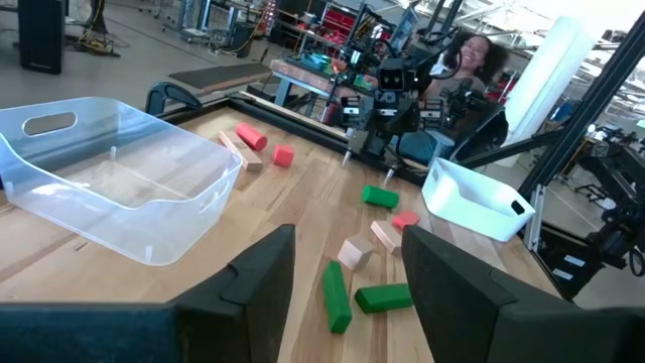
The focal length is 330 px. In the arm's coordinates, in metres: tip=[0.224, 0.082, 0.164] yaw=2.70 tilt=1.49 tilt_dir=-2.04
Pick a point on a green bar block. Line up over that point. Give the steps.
Green bar block: at (384, 297)
Going straight down, the gripper lands: below the image
Offset right in the image ~ 0.120 m
Offset up in the image ~ 0.185 m
Image right, in the arm's axes = (cos(yaw), sin(yaw)) = (cos(2.70), sin(2.70)) = (-0.904, 0.427)
Image up, in the arm's axes = (-sin(yaw), cos(yaw)) = (-0.427, -0.904)
Move = offset right * image right + offset up * image up = 0.120 * (-0.904, 0.427) + 0.185 * (-0.427, -0.904) = (-0.187, -0.116) m
Goal = tip + move = (0.224, 0.082) + (-0.187, -0.116) = (0.037, -0.034) m
Distance to move = sqrt((-0.187)**2 + (-0.116)**2) = 0.220 m
Lined up already (within 0.02 m)? 0.220 >= 0.02, so no
